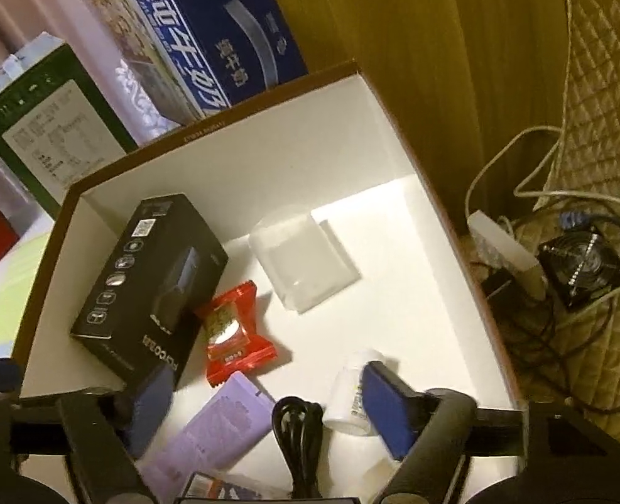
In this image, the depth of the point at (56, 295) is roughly 11.1 in.
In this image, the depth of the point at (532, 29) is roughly 23.7 in.
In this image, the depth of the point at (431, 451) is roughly 2.9 in.
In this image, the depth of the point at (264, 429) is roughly 10.8 in.
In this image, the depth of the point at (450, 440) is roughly 3.0 in.
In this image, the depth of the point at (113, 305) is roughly 11.1 in.
